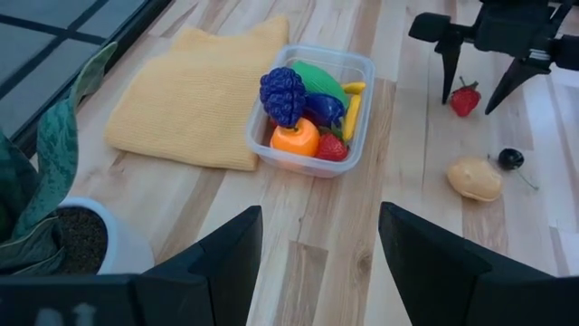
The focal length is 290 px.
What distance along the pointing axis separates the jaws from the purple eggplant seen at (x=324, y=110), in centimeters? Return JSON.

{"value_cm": 22.6}

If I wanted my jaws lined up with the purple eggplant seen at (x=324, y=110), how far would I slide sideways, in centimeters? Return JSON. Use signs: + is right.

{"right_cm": 2.4}

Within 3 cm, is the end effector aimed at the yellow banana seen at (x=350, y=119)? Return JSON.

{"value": false}

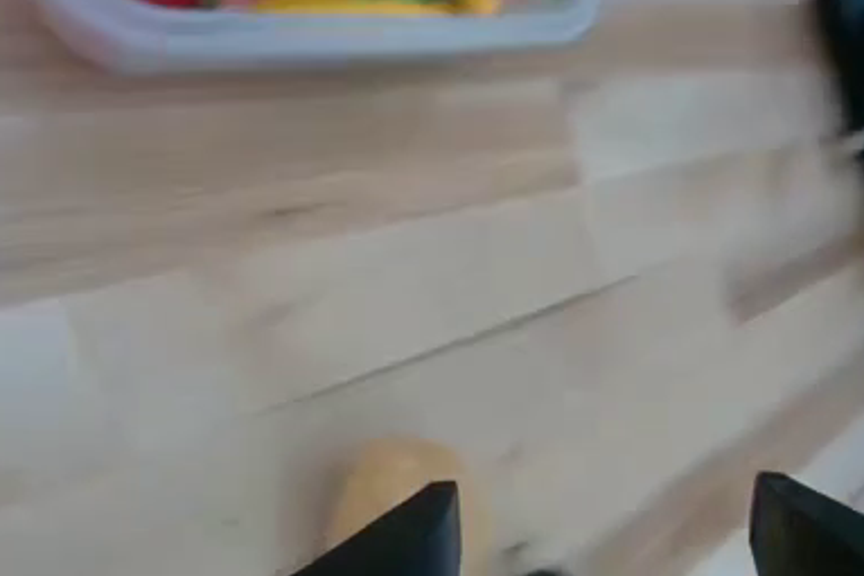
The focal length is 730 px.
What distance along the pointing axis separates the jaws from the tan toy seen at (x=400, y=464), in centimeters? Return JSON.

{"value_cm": 9.0}

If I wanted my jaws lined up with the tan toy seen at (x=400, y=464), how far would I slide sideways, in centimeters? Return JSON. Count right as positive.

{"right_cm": -4.9}

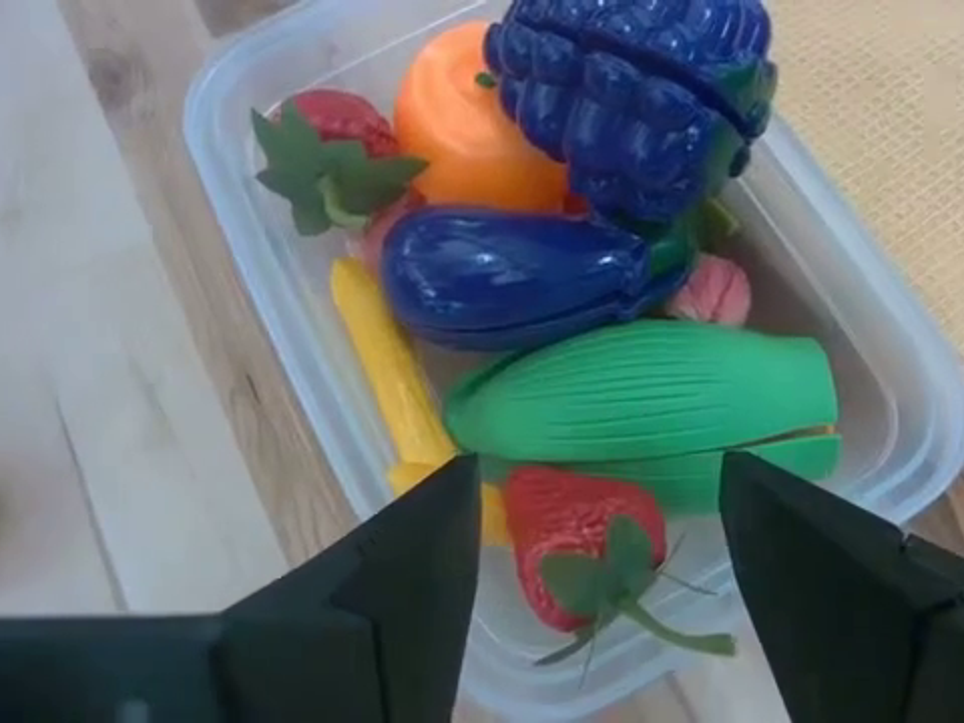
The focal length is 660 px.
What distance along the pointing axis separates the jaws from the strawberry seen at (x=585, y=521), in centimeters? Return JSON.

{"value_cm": 1.0}

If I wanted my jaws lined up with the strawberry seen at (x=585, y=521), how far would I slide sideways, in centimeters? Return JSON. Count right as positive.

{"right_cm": -0.2}

